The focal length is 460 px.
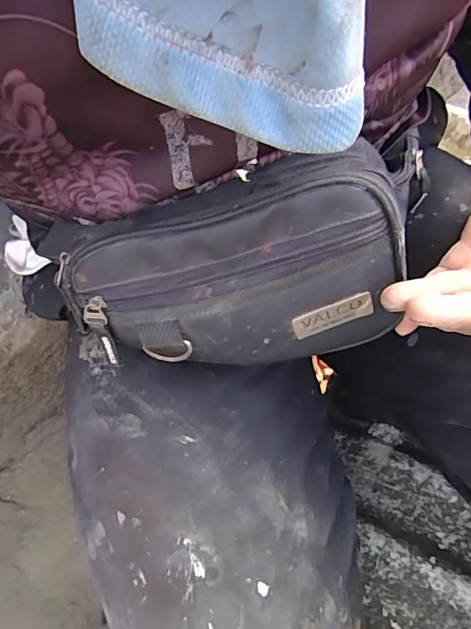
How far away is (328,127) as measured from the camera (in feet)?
0.508

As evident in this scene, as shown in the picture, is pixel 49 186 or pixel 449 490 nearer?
pixel 49 186

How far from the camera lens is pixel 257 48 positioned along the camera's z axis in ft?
0.484

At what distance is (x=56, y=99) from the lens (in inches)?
6.65

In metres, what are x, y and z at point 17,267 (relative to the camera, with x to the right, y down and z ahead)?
(-0.184, -0.040, 0.388)

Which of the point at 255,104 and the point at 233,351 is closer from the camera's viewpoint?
the point at 255,104

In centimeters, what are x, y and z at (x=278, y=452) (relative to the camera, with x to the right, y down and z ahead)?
(2.8, 8.8, 29.5)

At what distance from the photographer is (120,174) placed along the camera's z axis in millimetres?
212

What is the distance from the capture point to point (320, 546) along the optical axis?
0.274 meters

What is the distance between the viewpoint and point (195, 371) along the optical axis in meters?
0.309

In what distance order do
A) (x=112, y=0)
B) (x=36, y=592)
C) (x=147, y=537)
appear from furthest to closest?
(x=36, y=592) → (x=147, y=537) → (x=112, y=0)

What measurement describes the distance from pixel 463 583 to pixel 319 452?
0.139 metres

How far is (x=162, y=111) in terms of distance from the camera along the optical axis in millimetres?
191

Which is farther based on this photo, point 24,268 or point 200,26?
point 24,268

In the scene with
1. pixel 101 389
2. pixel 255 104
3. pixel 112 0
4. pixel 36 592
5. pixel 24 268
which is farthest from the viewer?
pixel 36 592

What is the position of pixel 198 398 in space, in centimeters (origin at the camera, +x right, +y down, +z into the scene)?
(-2.4, 5.4, 29.6)

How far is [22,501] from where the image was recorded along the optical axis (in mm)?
572

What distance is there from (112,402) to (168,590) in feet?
0.378

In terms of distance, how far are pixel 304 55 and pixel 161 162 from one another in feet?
0.291

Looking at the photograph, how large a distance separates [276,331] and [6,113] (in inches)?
6.53

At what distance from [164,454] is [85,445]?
0.067 m

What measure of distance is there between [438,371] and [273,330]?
11.4cm

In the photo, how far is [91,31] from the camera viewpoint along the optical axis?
0.468ft
